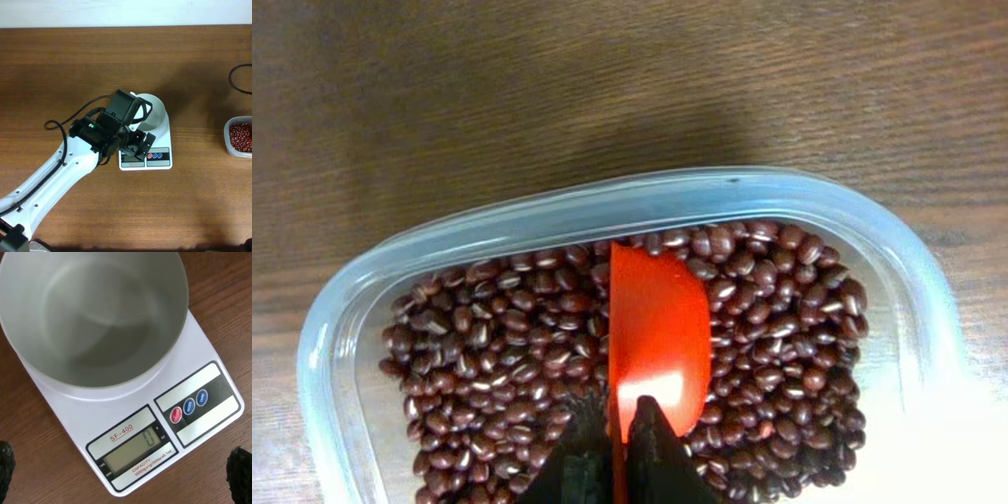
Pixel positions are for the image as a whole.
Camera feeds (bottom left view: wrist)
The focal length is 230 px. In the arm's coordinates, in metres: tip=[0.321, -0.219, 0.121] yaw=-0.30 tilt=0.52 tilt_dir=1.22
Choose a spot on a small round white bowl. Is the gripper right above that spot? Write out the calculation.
Small round white bowl: at (97, 374)
Going straight down, the gripper lands at: (119, 424)
Error right in the picture: about -0.017 m
Error up in the picture: about 0.041 m
Picture right, in the arm's axes = (cos(yaw), sin(yaw)) = (cos(-0.30), sin(-0.30)) = (0.955, -0.296)
Picture up, in the arm's axes = (-sin(yaw), cos(yaw)) = (0.296, 0.955)
Move = error right * picture right + error up * picture up = -0.017 * (0.955, -0.296) + 0.041 * (0.296, 0.955) = (-0.004, 0.044) m
Target = tip + move = (0.321, -0.219) + (-0.004, 0.044) = (0.317, -0.175) m
Length of the move = sqrt((-0.004)^2 + 0.044^2) = 0.044 m
Lined up (within 0.02 m)? 0.044 >= 0.02, so no
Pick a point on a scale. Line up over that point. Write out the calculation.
Scale: at (202, 357)
Going straight down, the gripper lands at: (119, 424)
Error right in the picture: about 0.074 m
Error up in the picture: about 0.062 m
Picture right, in the arm's axes = (cos(yaw), sin(yaw)) = (cos(-0.30), sin(-0.30)) = (0.955, -0.296)
Picture up, in the arm's axes = (-sin(yaw), cos(yaw)) = (0.296, 0.955)
Move = error right * picture right + error up * picture up = 0.074 * (0.955, -0.296) + 0.062 * (0.296, 0.955) = (0.089, 0.037) m
Target = tip + move = (0.321, -0.219) + (0.089, 0.037) = (0.410, -0.182) m
Length of the move = sqrt(0.089^2 + 0.037^2) = 0.096 m
Already lined up (within 0.02 m)? 0.096 >= 0.02, so no
